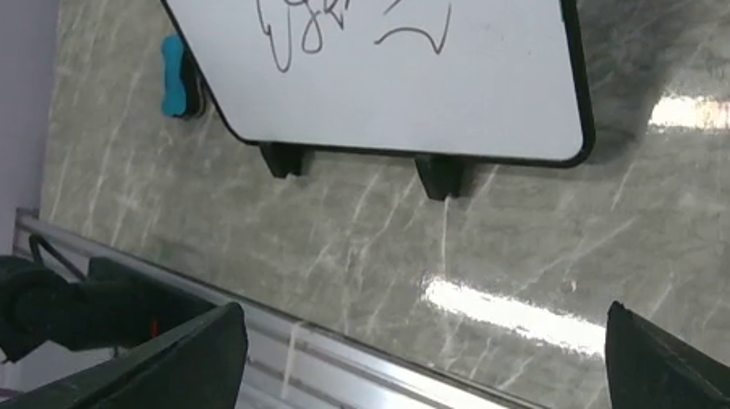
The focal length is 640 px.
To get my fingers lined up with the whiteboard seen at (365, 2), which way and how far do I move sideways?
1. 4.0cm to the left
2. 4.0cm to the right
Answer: 1.
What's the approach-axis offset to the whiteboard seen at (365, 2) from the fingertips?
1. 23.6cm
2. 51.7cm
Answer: 1.
